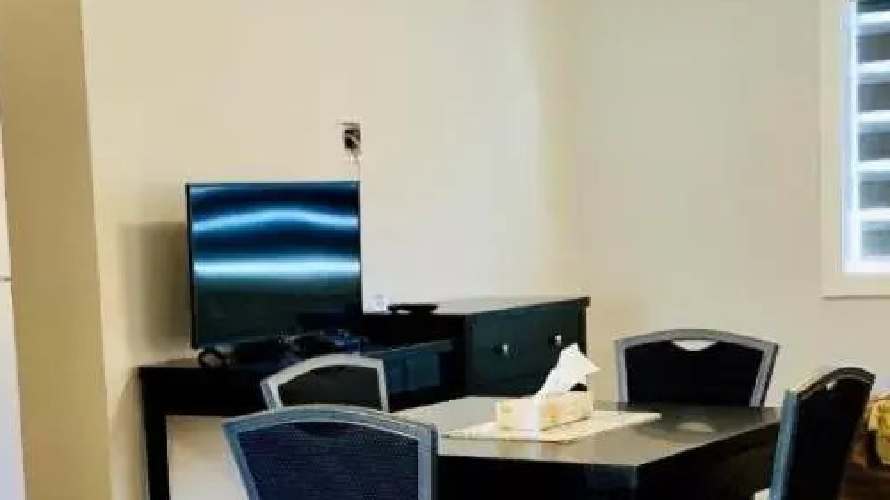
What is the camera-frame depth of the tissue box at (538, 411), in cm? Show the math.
Edges: (496, 422), (593, 404)
Actual size parallel to the image plane ≈ 20.0 cm
Size in pixels = √((593 − 496)² + (422 − 404)²) = 99 px
Focal length ≈ 1700 px
Distance = focal length × actual size / size in pixels = 1700 × 20.0 / 99 = 343.4 cm
